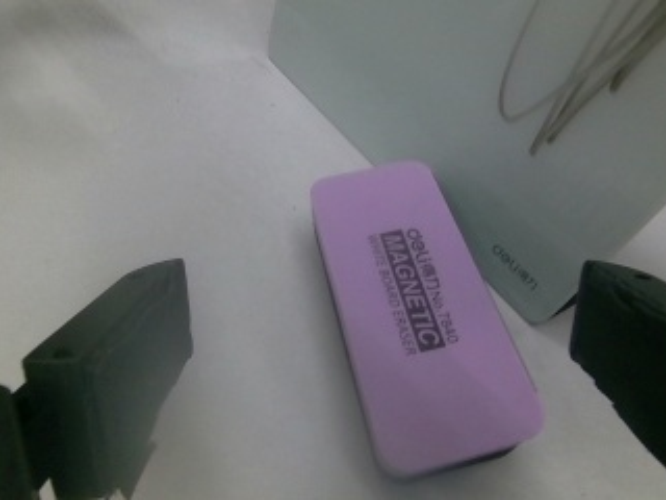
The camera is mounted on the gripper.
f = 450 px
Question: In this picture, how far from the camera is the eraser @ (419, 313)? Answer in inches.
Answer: 5.8

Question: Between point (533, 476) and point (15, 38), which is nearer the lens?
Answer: point (533, 476)

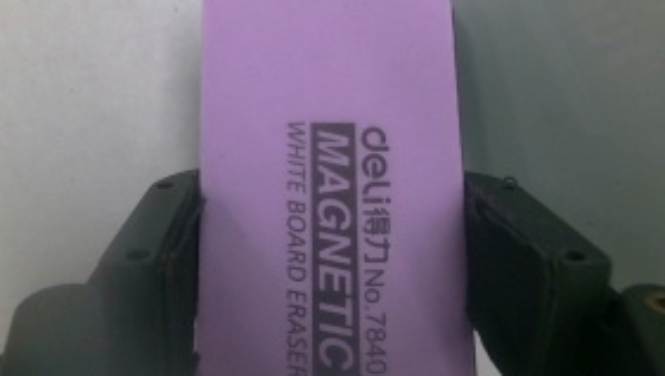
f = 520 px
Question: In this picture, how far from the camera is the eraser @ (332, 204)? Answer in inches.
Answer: 3.2

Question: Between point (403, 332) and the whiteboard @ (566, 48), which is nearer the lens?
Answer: point (403, 332)

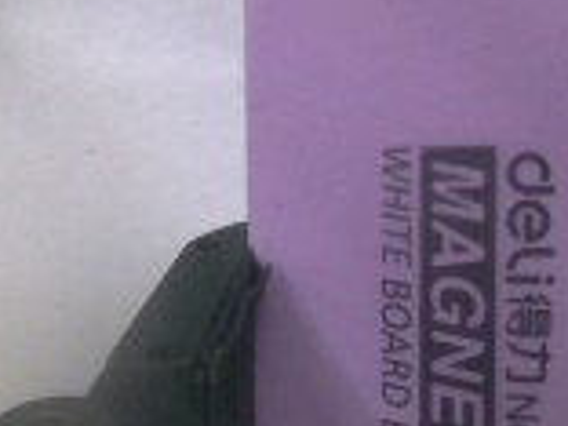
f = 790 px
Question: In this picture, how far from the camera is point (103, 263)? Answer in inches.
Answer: 9.1

